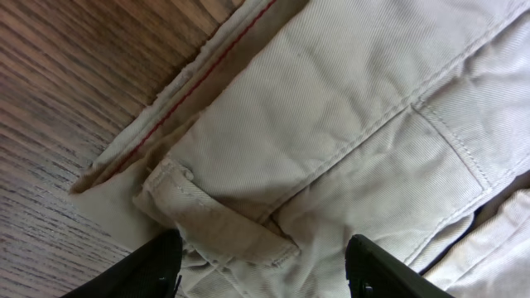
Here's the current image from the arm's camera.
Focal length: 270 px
1. Quick one: in the hand's frame, is the cloth at pixel <359, 136> up or down from the tool line, and how far?
Up 3.8 centimeters
2. Which way is the cloth at pixel <359, 136> from the fingertips, left or right, and how far?
Right 3.1 centimeters
3. I need the approach-axis distance from the fingertips to the cloth at pixel <359, 136>.
0.9 centimeters
